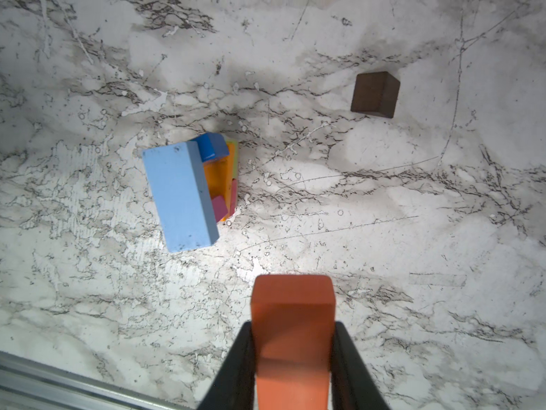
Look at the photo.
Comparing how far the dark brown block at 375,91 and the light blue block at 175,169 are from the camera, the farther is the dark brown block.
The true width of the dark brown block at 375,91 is 4 centimeters.
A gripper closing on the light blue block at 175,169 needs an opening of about 3 centimeters.
